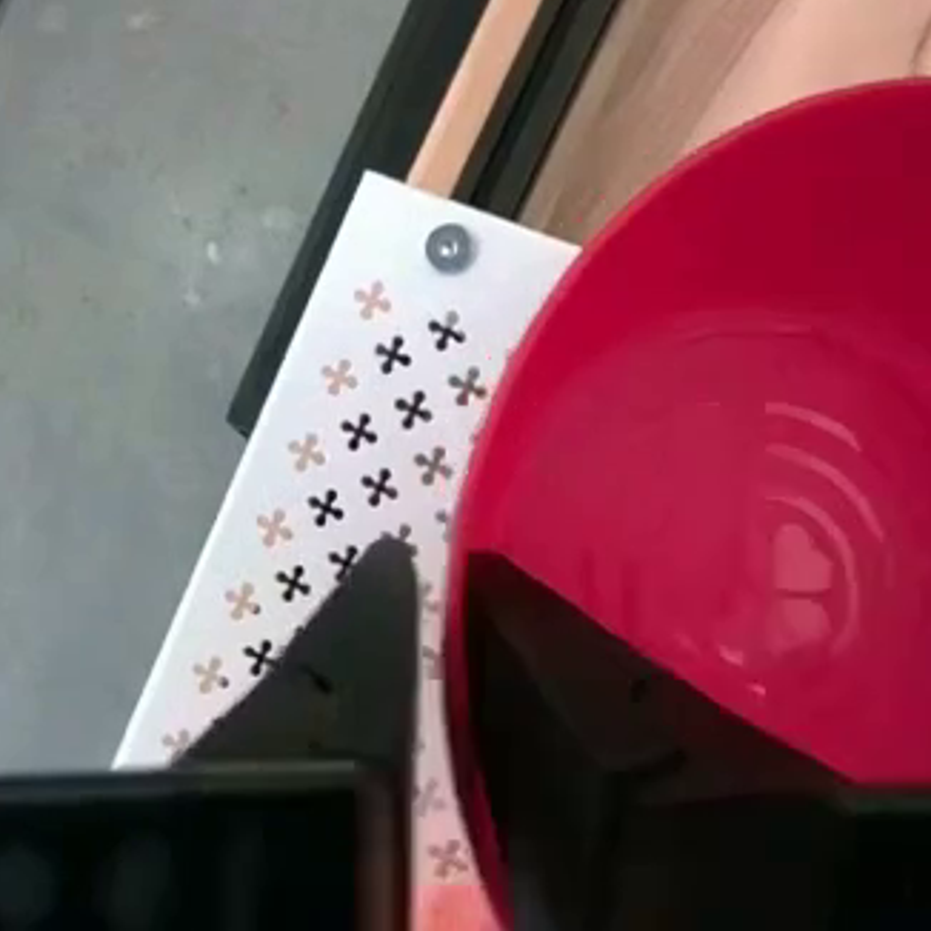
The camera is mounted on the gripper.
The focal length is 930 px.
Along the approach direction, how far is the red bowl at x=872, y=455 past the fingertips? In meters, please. 0.032 m
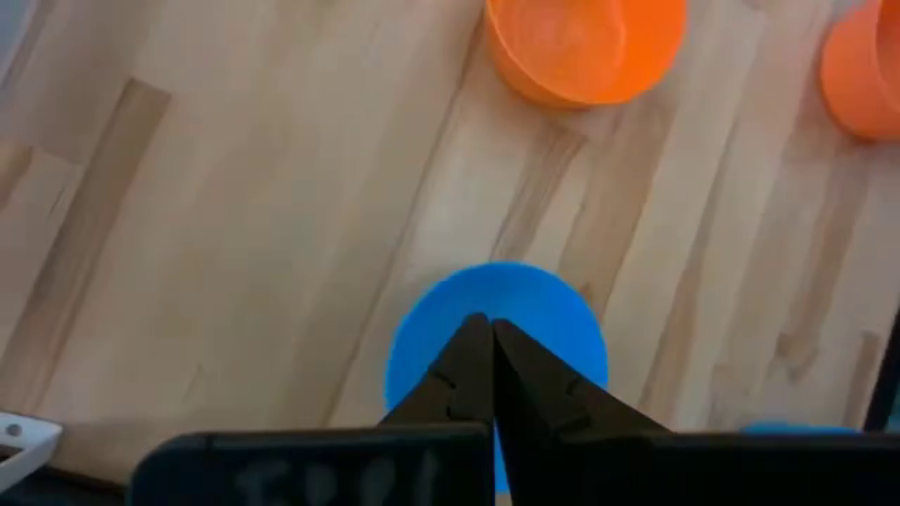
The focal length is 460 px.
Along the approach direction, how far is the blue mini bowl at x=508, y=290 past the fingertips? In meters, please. 0.127 m
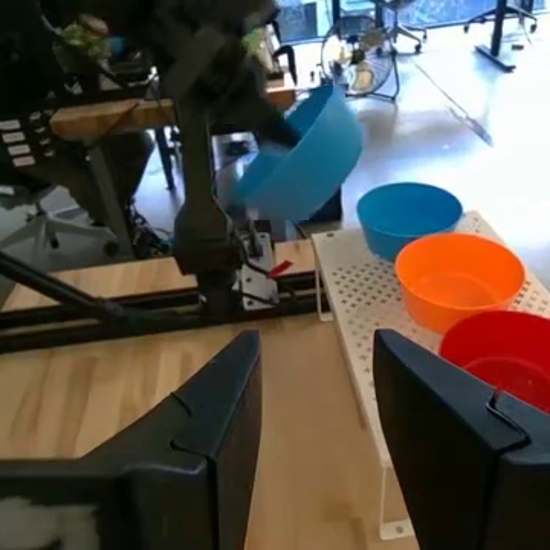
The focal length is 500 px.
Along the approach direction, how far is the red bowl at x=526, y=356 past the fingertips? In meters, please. 0.273 m
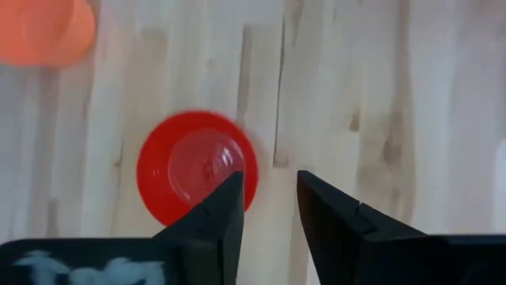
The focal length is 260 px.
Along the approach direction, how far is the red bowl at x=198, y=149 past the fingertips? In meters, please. 0.169 m
